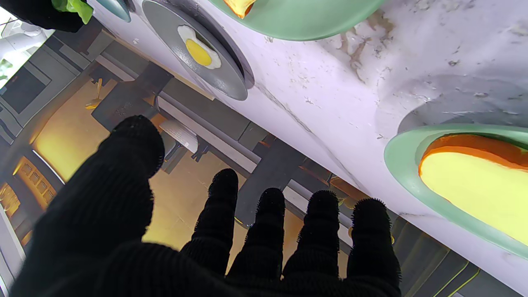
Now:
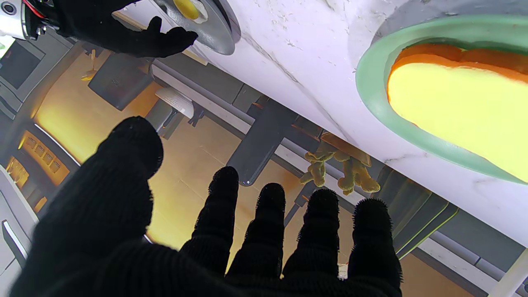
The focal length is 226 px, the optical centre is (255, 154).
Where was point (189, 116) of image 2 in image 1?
[193, 151]
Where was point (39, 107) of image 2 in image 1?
[39, 133]
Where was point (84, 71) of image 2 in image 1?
[89, 99]
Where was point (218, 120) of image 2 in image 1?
[222, 157]
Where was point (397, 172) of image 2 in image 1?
[412, 224]
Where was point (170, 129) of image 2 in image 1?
[172, 163]
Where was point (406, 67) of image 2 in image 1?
[451, 155]
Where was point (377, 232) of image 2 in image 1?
on the gripper
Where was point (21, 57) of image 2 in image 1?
[26, 82]
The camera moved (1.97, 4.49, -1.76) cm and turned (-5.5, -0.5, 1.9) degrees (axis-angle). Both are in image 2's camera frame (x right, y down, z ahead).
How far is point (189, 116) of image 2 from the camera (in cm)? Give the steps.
Match in image 1: (193, 151)
Lens distortion: small
With the camera's turn undone = (193, 151) rotated by (5.5, 0.5, -1.9) degrees = (194, 131)
Disparity in y = 131 - 116 = 15 px
Pixels from centre = 131 - 154 = -23 px
Depth = (focal length · move down - pixels from centre · move ahead) / disparity = (226 · 4.49 - (-23) · (-1.76)) / 15 = (1014.74 - 40.48) / 15 = 974.26 / 15 = 65.0 cm
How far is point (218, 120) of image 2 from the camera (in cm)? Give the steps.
Match in image 1: (222, 157)
Lens distortion: small
With the camera's turn undone = (222, 157) rotated by (5.5, 0.5, -1.9) degrees = (224, 136)
Disparity in y = 136 - 120 = 16 px
Pixels from centre = 136 - 154 = -18 px
Depth = (focal length · move down - pixels from centre · move ahead) / disparity = (226 · 4.49 - (-18) · (-1.76)) / 16 = (1014.74 - 31.68) / 16 = 983.06 / 16 = 61.4 cm
